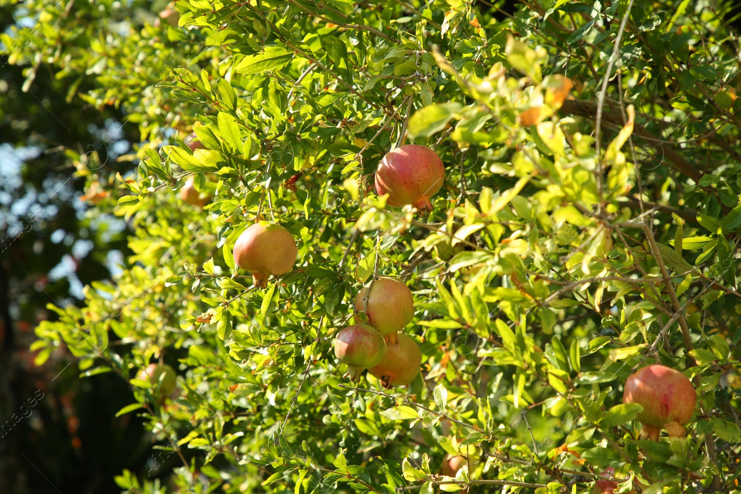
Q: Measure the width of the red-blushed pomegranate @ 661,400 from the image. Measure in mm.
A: approximately 82 mm
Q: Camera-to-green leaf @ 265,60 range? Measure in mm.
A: approximately 1116 mm
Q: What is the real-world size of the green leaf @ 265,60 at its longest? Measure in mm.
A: approximately 82 mm
